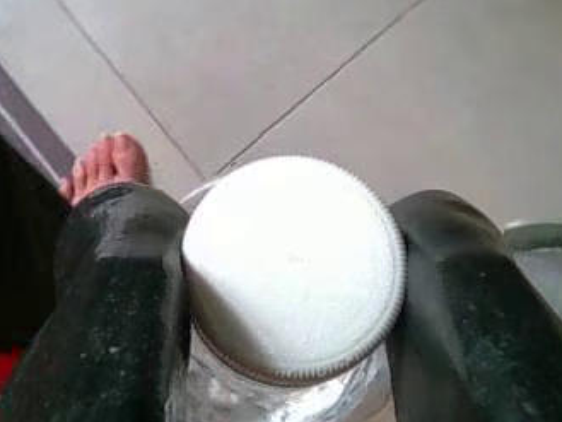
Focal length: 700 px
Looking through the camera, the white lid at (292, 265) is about 82 mm away.
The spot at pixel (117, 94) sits 675 mm from the camera.
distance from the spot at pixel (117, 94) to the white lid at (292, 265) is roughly 627 mm
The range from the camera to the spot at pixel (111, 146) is 652 mm.
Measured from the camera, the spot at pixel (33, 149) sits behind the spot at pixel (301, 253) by 604 mm.
